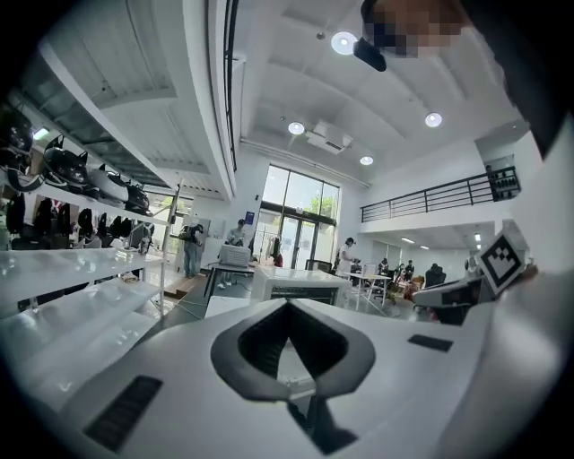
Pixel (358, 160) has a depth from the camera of 5.52 metres.
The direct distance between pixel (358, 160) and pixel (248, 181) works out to 5.09 metres.
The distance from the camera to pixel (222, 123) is 1.58 metres.
